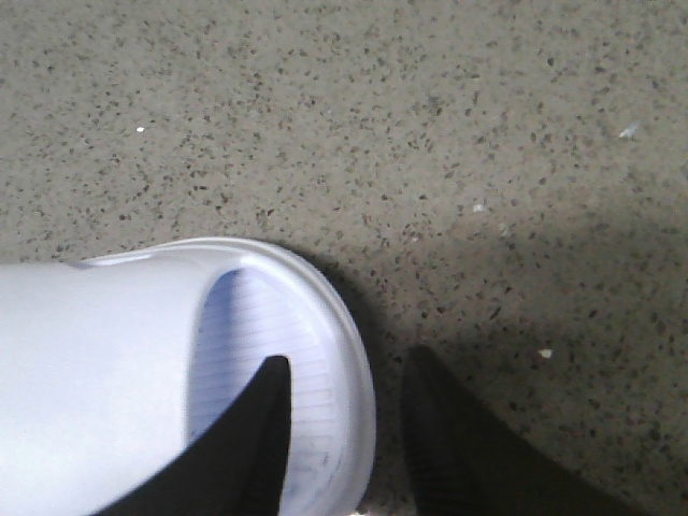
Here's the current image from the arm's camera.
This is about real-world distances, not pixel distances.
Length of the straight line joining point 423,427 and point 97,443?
0.100 m
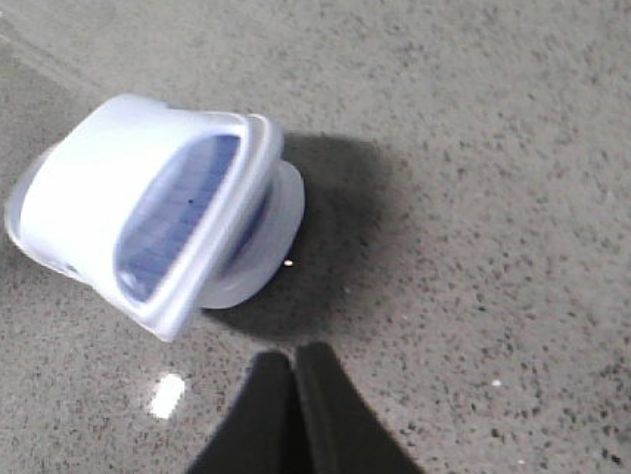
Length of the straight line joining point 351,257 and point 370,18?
0.134 m
